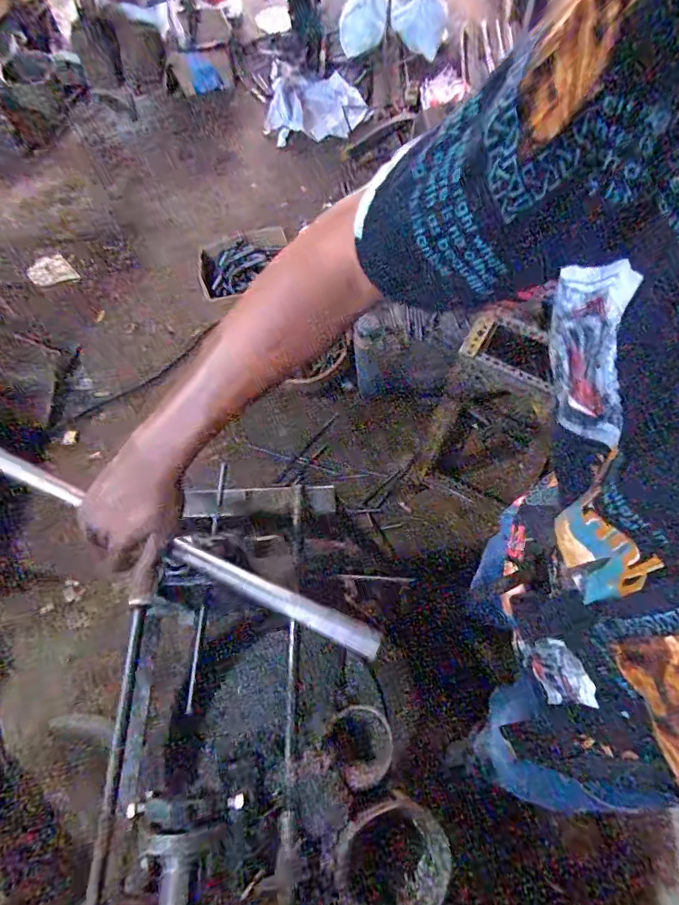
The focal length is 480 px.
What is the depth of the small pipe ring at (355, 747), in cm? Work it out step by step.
Edges: (361, 704), (361, 791)
Actual size ≈ 11.0 cm
Size in pixels = 791 - 704 = 87 px
Depth = focal length * actual size / size in pixels = 480 * 11.0 / 87 = 60.7 cm
